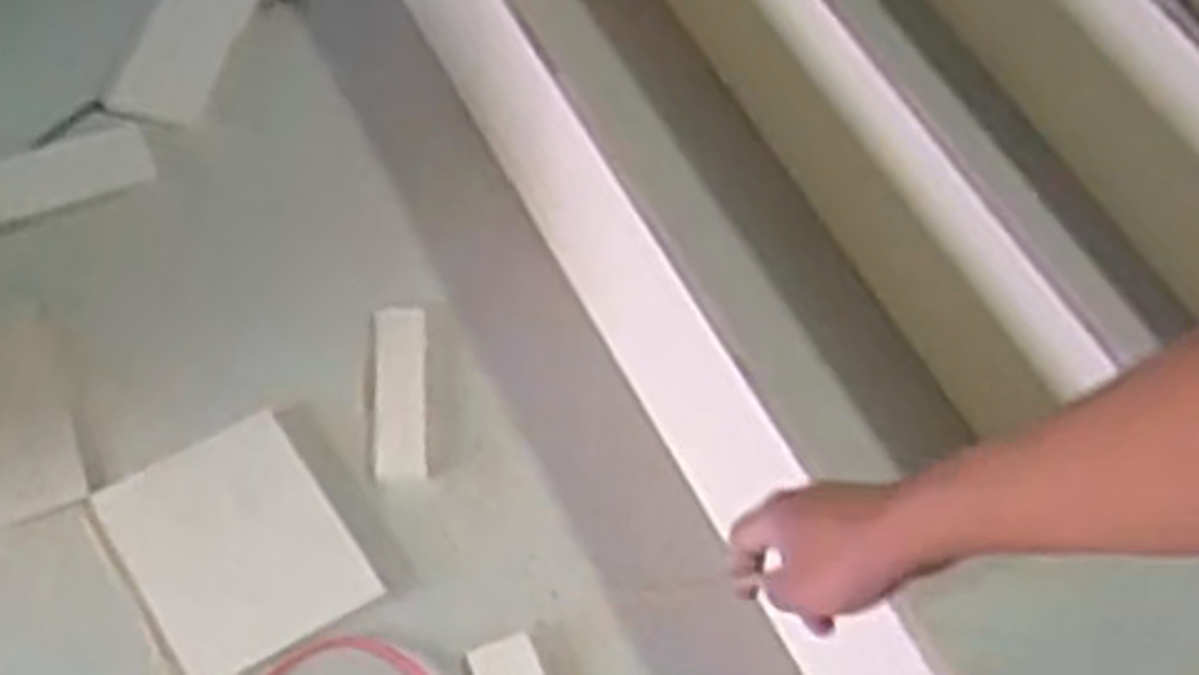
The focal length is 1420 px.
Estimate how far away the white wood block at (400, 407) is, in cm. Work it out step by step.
Opposite edges: (398, 306), (397, 487)
True span ≈ 22.7 cm
Span in pixels = sqrt((398 - 397)^2 + (487 - 306)^2) = 181 px
Distance from the camera = focal length * true span / span in pixels = 1420 * 22.7 / 181 = 178.1 cm
